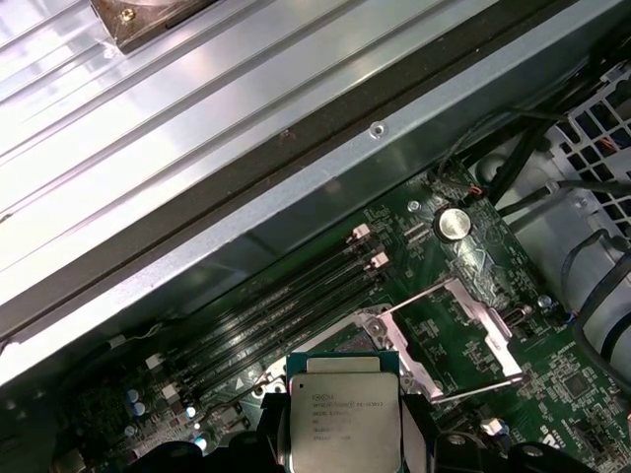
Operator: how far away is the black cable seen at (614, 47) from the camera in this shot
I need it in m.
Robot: 0.21
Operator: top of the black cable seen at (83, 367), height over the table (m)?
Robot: 0.07
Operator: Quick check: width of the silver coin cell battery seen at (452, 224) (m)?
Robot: 0.02
